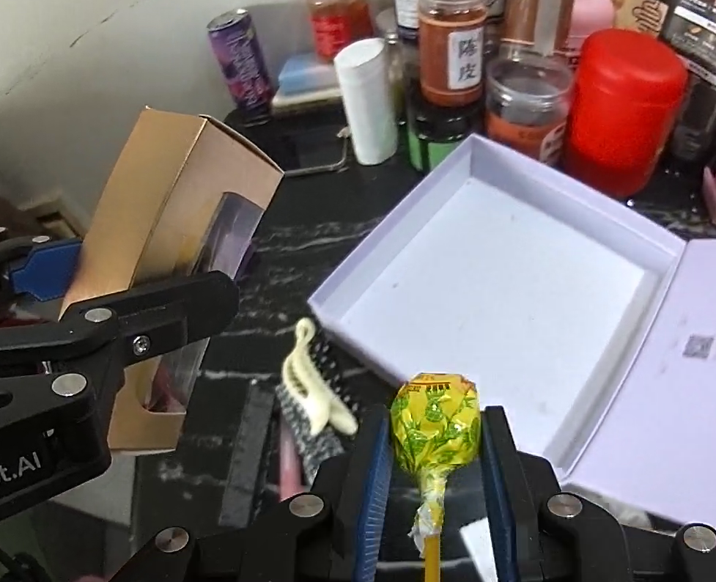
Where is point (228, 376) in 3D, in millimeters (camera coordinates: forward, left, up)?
(379, 115, -73)

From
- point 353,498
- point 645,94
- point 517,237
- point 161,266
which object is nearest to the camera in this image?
point 353,498

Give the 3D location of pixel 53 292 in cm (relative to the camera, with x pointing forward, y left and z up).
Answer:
(12.7, 10.3, 0.0)

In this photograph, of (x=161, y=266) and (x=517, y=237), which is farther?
(x=517, y=237)

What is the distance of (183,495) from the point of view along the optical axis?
1.088 feet

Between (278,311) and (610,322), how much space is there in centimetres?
28.8

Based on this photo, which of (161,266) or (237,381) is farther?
(237,381)

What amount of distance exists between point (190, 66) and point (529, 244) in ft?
1.650

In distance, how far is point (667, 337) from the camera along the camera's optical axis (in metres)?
0.245

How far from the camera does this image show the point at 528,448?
296 mm

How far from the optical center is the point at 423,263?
39.2cm

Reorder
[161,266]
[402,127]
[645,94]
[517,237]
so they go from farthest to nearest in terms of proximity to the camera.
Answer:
1. [402,127]
2. [517,237]
3. [645,94]
4. [161,266]

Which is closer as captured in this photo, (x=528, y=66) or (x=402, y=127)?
(x=528, y=66)

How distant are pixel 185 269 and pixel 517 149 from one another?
0.353 metres

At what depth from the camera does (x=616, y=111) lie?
31.2cm

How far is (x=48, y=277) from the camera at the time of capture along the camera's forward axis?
12.4 centimetres

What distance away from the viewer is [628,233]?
334 millimetres

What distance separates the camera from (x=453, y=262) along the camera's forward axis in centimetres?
38.6

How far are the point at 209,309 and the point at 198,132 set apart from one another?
0.048 m

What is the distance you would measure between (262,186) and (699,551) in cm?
14.0

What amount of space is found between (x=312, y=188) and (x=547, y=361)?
0.295 metres

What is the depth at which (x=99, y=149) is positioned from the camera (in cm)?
66.8

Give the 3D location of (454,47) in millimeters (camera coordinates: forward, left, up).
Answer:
(330, -73, 203)
